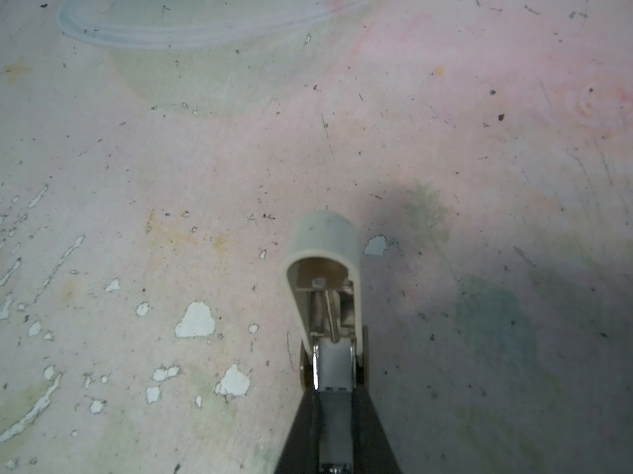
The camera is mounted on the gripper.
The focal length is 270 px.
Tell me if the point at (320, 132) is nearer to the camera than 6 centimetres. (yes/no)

no

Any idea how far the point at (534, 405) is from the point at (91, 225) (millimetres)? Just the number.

247

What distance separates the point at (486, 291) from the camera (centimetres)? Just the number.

12.2

